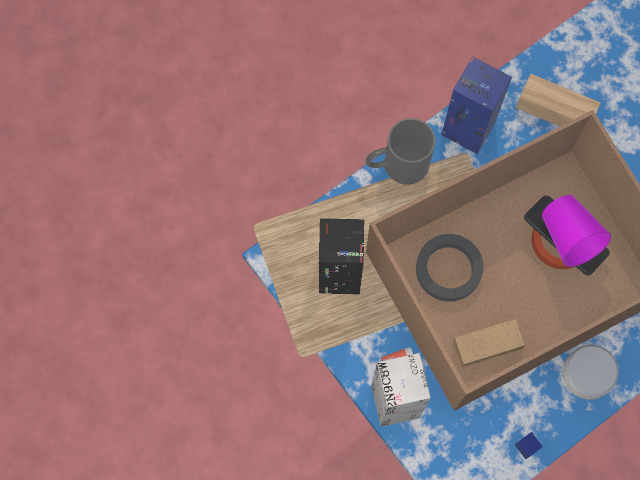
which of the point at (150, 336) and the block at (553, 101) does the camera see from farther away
The point at (150, 336) lies farther out.
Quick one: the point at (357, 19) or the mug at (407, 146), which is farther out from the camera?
The point at (357, 19) sits farther back.
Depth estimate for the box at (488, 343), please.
It's about 2.00 m away.
